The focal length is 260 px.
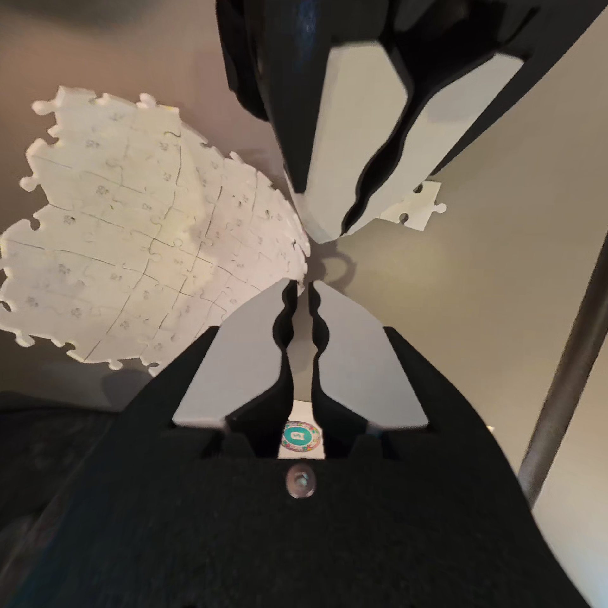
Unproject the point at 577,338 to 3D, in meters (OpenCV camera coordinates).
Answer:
(0.197, 0.025, 0.184)

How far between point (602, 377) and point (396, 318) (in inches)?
6.37

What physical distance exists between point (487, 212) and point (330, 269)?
10.4 cm

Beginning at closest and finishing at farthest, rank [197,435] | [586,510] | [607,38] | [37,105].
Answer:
[197,435]
[37,105]
[607,38]
[586,510]

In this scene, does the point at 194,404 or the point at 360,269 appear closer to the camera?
the point at 194,404

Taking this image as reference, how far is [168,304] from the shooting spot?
0.574 ft

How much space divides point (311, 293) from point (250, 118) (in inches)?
4.65

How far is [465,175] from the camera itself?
0.15 m

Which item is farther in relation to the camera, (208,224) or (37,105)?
(208,224)

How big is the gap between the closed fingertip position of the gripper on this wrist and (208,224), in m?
0.08

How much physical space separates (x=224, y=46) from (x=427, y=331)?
0.19 meters

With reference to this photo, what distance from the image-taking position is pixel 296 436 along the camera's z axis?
0.26 metres

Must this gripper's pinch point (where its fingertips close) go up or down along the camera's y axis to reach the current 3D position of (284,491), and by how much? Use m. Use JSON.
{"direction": "down", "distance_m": 0.045}

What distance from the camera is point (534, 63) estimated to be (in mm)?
73

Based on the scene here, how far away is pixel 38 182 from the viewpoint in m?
0.11

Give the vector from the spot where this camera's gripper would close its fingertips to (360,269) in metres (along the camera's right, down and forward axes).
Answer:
(0.041, -0.015, 0.039)

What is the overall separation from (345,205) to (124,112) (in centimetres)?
10.0

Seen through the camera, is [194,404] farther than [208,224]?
No

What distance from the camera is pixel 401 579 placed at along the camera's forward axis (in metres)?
0.04

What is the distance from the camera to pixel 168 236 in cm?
17.0

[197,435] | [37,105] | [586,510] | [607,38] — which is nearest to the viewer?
[197,435]

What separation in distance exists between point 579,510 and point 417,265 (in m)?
0.31

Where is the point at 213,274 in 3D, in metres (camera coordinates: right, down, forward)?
(-0.066, -0.022, 0.186)

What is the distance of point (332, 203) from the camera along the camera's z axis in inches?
3.93

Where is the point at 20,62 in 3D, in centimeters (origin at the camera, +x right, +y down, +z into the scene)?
(-17.3, -14.7, 15.5)

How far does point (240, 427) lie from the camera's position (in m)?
0.06

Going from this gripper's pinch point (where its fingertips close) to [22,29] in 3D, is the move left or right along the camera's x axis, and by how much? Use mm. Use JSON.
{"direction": "left", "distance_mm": 163}
